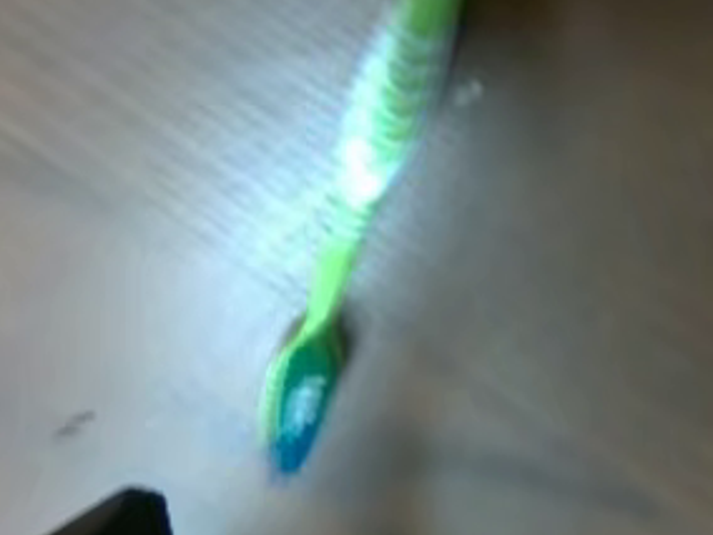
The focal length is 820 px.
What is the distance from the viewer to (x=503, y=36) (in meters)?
0.146

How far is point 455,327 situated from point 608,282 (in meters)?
0.034

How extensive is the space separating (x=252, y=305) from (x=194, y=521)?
6.8 centimetres

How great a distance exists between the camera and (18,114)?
0.567 feet

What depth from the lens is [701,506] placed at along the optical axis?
0.186 m

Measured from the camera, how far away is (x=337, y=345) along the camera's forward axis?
0.602 ft

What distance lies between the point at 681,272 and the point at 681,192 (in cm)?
1.8

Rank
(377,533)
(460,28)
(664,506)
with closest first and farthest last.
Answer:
(460,28), (664,506), (377,533)

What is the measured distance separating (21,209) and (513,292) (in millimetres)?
105

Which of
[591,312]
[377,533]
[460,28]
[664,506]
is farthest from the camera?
[377,533]

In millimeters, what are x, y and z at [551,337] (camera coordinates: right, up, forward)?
(42, -15, 173)

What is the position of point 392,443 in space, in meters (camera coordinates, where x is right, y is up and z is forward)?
(0.009, -0.041, 0.194)

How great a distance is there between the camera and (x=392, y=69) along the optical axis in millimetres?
144

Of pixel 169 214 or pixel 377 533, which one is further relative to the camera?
pixel 377 533

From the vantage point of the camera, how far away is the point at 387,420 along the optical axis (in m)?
0.191

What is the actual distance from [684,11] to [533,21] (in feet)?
0.088

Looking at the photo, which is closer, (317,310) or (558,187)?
(558,187)

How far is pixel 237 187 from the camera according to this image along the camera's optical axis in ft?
0.560

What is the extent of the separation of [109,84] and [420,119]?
0.201 feet

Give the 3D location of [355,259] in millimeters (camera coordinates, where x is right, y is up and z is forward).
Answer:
(0, 2, 173)

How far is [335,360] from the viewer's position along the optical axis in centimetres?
18.3

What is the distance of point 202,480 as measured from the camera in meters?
0.210

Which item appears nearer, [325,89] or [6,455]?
[325,89]
